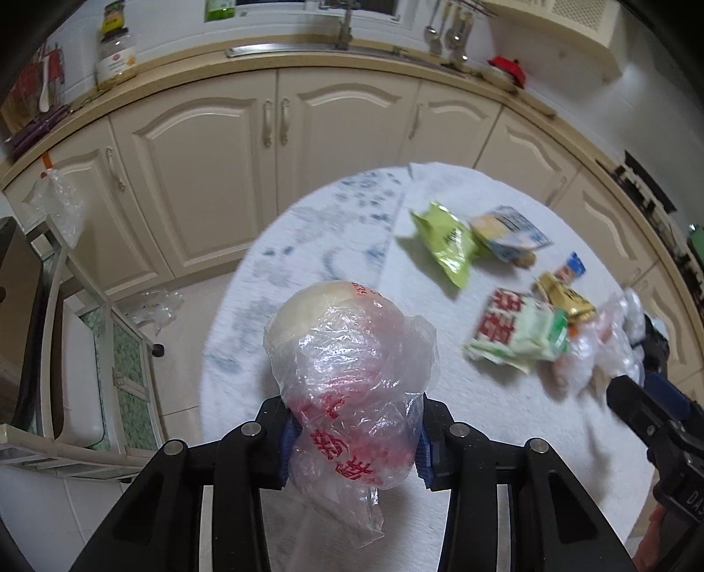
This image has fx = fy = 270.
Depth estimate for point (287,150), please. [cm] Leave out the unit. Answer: 64.8
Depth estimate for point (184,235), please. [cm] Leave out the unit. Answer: 71.4
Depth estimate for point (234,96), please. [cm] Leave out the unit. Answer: 45.3
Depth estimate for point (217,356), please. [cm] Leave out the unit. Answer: 15.7
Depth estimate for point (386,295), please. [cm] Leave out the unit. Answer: 19.8
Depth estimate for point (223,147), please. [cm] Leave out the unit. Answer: 55.5
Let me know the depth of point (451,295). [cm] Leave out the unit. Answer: 20.9
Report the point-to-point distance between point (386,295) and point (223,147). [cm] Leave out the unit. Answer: 64.1
